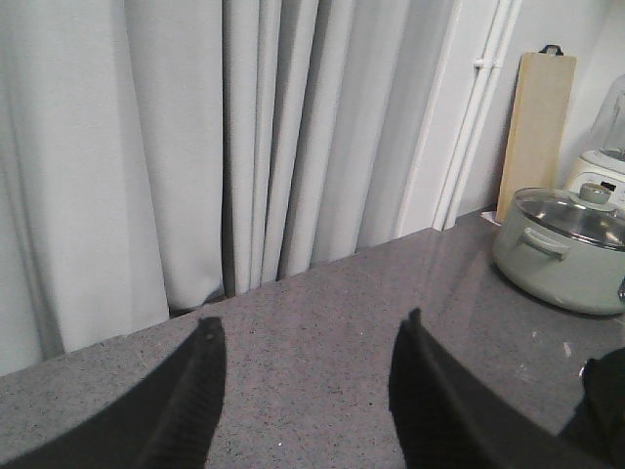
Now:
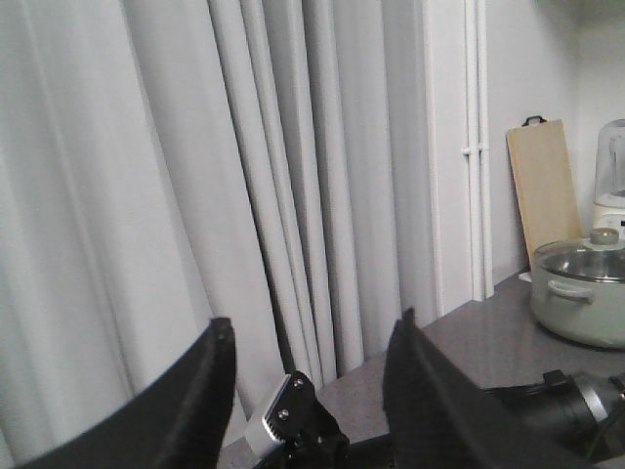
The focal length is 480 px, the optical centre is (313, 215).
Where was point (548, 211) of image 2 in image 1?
[532, 153]
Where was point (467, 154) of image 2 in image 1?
[478, 67]
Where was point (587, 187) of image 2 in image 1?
[573, 137]
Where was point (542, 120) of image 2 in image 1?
[559, 52]
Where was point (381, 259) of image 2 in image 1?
[355, 163]
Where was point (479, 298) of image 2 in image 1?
[438, 227]
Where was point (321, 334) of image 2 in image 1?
[271, 230]
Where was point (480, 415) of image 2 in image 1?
on the gripper
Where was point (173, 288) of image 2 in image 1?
[100, 136]
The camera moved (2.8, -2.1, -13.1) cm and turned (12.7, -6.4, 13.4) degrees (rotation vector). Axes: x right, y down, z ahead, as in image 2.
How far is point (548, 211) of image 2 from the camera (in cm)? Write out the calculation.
In image 1: (532, 153)
Lens distortion: small
Corrected for the turn = (532, 153) rotated by (-12.7, 6.4, -13.4) degrees = (587, 201)
Disparity in x = 587 - 548 = 39 px
Pixels from centre = 587 - 313 = 274 px
Depth = (focal length × move right - pixels from centre × move ahead) / disparity = (480 × 2.8 - 274 × (-13.1)) / 39 = (1344 - (-3589.4)) / 39 = 4933.4 / 39 = 126.5 cm
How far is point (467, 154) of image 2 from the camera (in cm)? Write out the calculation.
In image 1: (478, 67)
Lens distortion: small
Corrected for the turn = (478, 67) rotated by (-12.7, 6.4, -13.4) degrees = (503, 134)
Disparity in x = 503 - 467 = 36 px
Pixels from centre = 503 - 313 = 190 px
Depth = (focal length × move right - pixels from centre × move ahead) / disparity = (480 × 2.8 - 190 × (-13.1)) / 36 = (1344 - (-2489)) / 36 = 3833 / 36 = 106.5 cm
